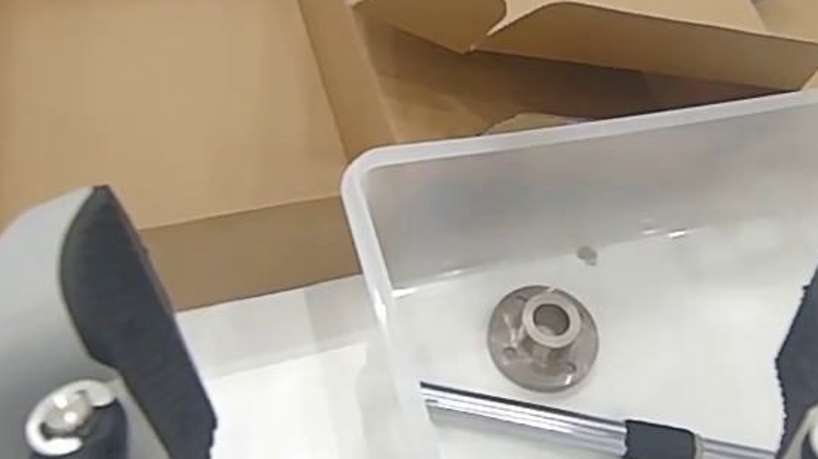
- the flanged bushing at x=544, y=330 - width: 5.6 centimeters
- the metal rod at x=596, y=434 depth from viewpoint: 33.5 centimeters
